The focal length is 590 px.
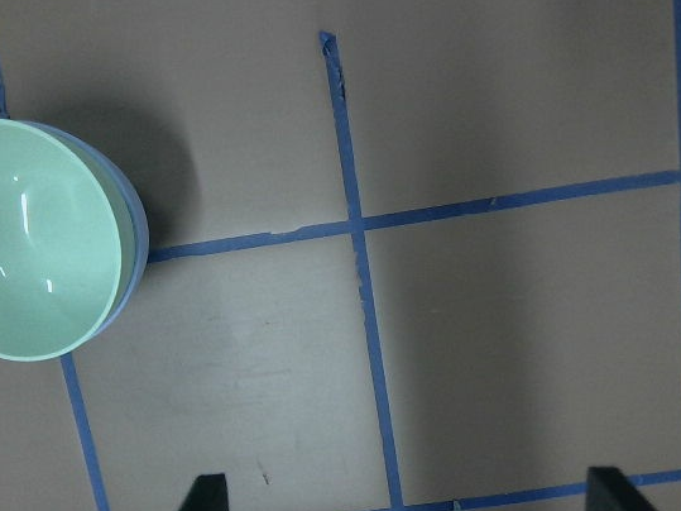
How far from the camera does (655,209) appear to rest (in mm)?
421

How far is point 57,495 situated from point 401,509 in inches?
11.39

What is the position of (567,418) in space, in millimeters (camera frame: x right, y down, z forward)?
(181, 130, 462)

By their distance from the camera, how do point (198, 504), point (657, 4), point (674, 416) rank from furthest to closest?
point (674, 416)
point (657, 4)
point (198, 504)

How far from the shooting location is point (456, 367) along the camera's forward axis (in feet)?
1.502

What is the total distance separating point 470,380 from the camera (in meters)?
0.459

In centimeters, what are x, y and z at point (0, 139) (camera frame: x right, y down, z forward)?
(-21.8, -7.4, 39.0)

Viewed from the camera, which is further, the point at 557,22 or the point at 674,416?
the point at 674,416

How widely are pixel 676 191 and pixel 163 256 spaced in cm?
38.0

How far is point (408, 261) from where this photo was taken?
0.441 m

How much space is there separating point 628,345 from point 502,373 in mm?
99

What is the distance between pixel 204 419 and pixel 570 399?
11.55 inches

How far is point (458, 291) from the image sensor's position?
1.458 ft

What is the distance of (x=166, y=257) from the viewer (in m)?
0.451

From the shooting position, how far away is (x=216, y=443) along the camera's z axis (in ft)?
1.586

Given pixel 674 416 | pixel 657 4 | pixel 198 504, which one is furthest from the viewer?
pixel 674 416

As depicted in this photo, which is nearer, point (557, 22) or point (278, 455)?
point (557, 22)

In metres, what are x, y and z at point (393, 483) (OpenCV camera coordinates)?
(0.044, 0.188, 0.482)

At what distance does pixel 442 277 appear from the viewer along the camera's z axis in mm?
443

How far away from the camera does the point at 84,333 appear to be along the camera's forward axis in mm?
406

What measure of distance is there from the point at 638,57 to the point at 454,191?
0.503 feet

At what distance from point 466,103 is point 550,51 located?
65mm
